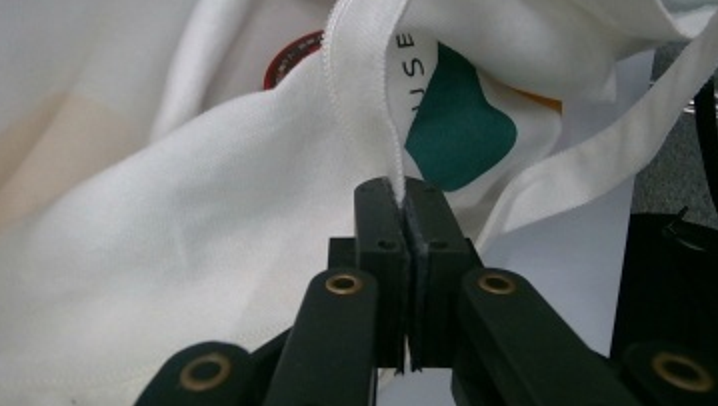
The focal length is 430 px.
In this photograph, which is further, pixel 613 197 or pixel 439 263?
pixel 613 197

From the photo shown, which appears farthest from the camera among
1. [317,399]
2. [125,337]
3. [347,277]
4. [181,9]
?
[181,9]

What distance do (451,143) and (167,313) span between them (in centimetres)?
13.3

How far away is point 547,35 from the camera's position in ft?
0.563

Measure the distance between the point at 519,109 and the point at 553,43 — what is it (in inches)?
1.29

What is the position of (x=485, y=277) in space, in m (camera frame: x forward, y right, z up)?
(0.074, 0.021, -0.012)

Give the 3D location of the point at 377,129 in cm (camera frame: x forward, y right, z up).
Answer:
(11.5, 0.5, 2.0)

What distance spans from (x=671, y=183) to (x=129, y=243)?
1154 mm

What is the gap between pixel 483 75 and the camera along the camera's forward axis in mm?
192

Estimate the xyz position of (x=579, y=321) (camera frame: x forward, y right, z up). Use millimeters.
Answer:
(192, 96, -52)

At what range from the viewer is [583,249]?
21.0 cm

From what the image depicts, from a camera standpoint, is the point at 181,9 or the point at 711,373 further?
the point at 181,9

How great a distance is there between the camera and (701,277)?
317 millimetres

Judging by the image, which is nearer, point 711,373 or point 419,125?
point 711,373

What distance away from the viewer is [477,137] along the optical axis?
187 mm

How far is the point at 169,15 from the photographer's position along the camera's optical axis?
21.1cm

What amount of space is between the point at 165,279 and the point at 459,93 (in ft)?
0.468

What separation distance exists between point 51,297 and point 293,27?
16.5 cm

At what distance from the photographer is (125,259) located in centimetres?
16.2

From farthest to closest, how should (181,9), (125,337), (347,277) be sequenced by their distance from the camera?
(181,9)
(125,337)
(347,277)

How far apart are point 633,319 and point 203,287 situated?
0.287 metres

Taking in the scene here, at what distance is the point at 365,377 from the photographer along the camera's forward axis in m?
0.054

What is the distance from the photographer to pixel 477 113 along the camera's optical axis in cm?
18.9
